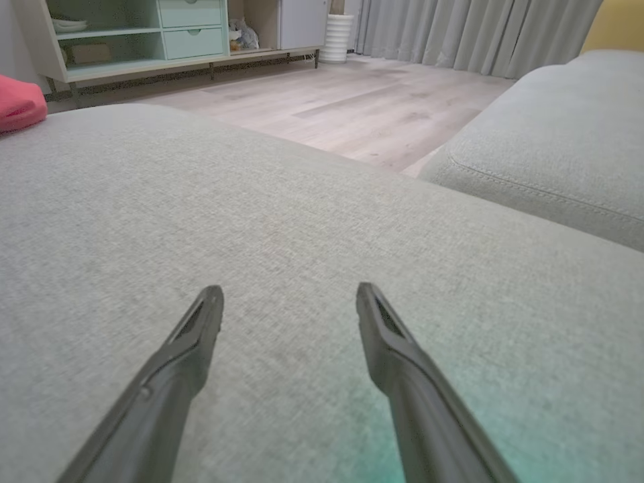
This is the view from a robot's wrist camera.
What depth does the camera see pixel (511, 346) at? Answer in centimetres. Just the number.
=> 12.4
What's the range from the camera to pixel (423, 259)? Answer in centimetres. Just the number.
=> 16.5
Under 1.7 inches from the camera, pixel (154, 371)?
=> Nope
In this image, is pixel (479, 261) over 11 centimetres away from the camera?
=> Yep
